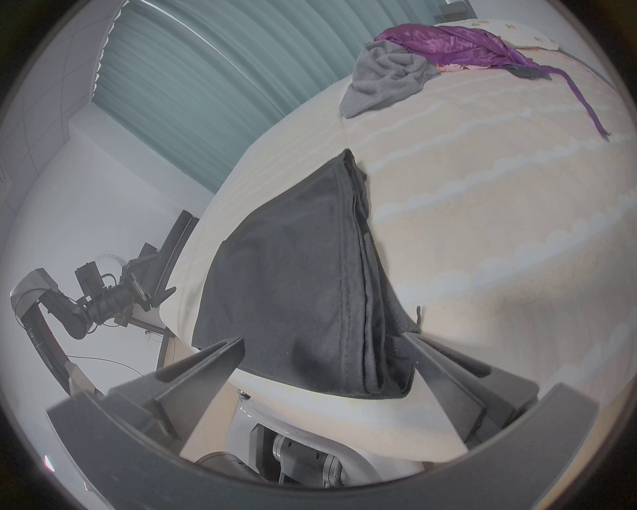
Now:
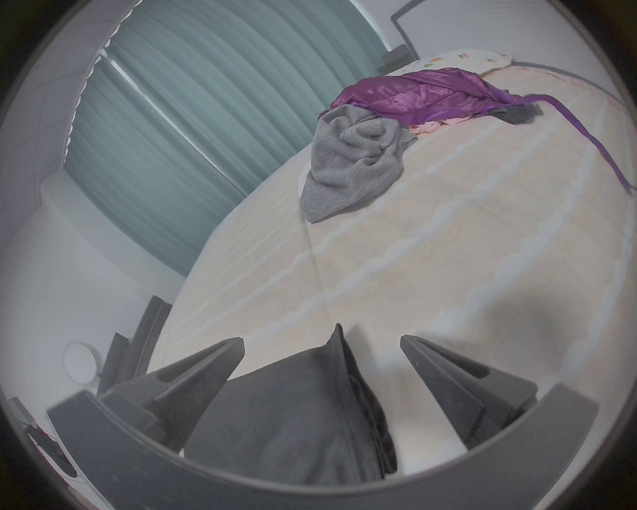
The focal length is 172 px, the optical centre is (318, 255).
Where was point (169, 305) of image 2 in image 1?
[197, 218]
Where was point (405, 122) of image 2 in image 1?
[433, 61]
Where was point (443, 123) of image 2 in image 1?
[465, 67]
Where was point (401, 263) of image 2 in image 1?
[400, 127]
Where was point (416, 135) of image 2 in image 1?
[441, 72]
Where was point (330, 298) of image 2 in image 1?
[353, 148]
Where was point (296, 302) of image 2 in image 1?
[329, 155]
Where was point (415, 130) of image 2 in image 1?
[441, 68]
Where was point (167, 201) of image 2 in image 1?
[203, 119]
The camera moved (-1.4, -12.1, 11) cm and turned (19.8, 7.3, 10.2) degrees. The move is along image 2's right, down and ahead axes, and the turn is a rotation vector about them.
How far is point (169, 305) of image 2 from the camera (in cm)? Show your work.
Same point in image 1: (197, 218)
Lens distortion: too large to triangulate
Depth ≈ 172.1 cm
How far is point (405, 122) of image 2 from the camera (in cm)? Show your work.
Same point in image 1: (433, 61)
Lens distortion: too large to triangulate
Depth ≈ 24.2 cm
